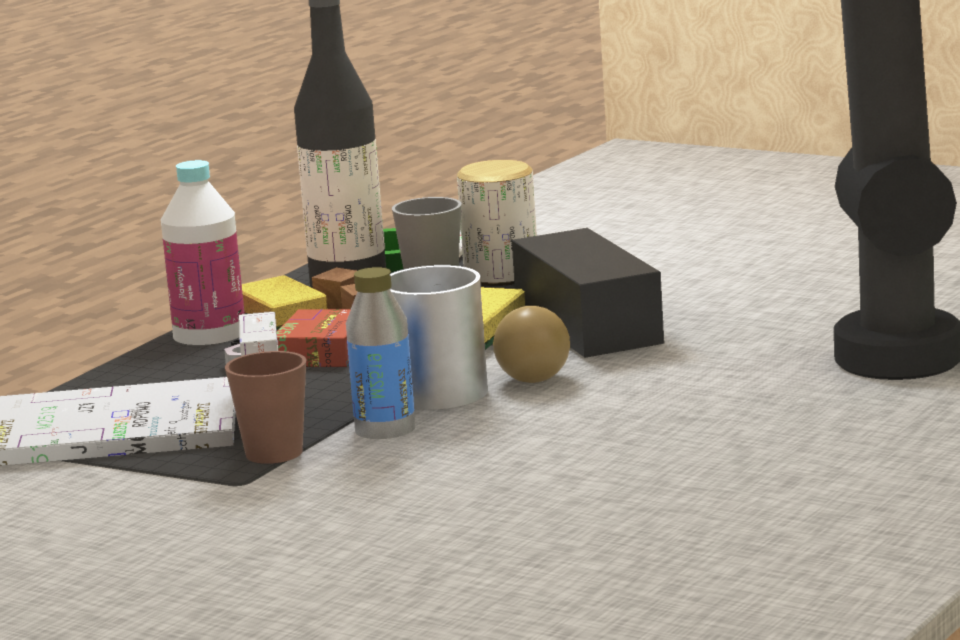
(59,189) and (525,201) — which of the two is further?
(59,189)

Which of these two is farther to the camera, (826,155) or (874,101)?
(826,155)

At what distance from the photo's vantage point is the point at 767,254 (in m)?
2.679

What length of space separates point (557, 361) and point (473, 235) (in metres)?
0.329

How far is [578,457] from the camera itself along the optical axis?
84.96 inches

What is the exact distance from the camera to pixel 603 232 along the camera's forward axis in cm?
279.9

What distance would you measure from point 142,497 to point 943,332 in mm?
690

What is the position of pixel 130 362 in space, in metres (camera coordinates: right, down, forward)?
(-0.320, 0.039, 2.473)

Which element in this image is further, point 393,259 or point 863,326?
point 393,259

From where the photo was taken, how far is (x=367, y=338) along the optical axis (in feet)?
7.243

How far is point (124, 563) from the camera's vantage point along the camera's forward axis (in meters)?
2.007

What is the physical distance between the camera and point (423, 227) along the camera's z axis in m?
2.565

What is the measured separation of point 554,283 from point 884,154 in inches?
13.58

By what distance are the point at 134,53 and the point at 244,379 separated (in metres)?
5.075

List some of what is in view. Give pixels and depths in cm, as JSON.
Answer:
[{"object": "ball", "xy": [531, 344], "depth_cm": 230.7}]

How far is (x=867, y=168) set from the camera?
2.257m

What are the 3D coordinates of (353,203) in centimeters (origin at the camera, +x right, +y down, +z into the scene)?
(-12.1, -11.2, 258.9)

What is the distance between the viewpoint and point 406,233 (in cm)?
257.5
